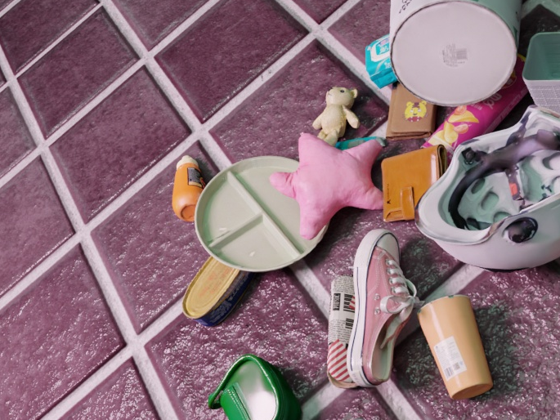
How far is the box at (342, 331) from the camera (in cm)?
108.9
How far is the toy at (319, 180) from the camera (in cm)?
122.4
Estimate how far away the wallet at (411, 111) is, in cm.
127.8
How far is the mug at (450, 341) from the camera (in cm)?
101.0
